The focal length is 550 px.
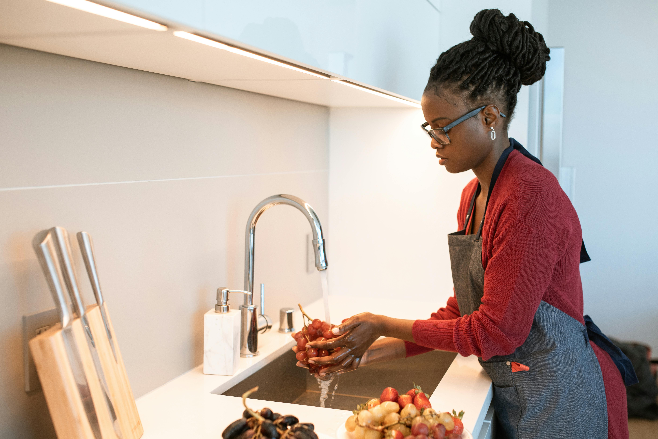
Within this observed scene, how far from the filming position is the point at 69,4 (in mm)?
571

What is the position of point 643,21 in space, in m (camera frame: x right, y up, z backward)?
(1.99, 1.26, -3.50)

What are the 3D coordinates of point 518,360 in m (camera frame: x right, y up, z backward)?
(0.41, -0.30, -1.18)

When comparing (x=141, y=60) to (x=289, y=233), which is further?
(x=289, y=233)

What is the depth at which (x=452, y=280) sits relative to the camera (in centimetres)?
154

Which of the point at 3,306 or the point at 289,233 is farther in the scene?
the point at 289,233

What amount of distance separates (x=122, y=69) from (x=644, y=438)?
2.98 meters

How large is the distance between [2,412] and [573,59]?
12.3ft

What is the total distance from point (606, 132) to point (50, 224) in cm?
358

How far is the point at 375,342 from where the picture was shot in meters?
1.36

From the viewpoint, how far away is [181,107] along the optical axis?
1.22 meters

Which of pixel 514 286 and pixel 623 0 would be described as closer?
pixel 514 286

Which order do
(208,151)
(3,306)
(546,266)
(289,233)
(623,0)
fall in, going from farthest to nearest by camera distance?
(623,0) > (289,233) > (208,151) > (546,266) > (3,306)

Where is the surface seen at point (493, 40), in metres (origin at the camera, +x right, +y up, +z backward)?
(0.36, 0.38, -1.19)

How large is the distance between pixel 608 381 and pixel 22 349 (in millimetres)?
1155

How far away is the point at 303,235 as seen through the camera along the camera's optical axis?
73.6 inches

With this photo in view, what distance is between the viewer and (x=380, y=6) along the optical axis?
1.29 metres

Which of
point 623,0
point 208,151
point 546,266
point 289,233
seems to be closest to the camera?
point 546,266

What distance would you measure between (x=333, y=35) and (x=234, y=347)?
70cm

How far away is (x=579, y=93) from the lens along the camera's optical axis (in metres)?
3.62

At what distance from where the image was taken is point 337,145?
2.02 m

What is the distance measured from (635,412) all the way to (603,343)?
2096 millimetres

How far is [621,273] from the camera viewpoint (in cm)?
363
